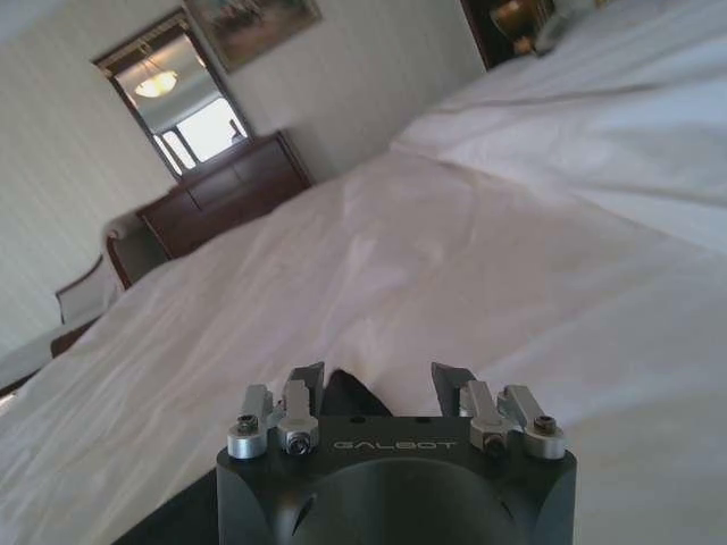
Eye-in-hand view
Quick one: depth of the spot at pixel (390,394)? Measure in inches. 14.7
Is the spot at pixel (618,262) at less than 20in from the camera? yes
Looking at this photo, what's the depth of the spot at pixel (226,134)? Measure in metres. 3.390
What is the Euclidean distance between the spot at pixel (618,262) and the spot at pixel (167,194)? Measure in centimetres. 315.0
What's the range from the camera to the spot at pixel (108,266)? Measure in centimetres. 294.9
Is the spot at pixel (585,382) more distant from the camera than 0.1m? yes
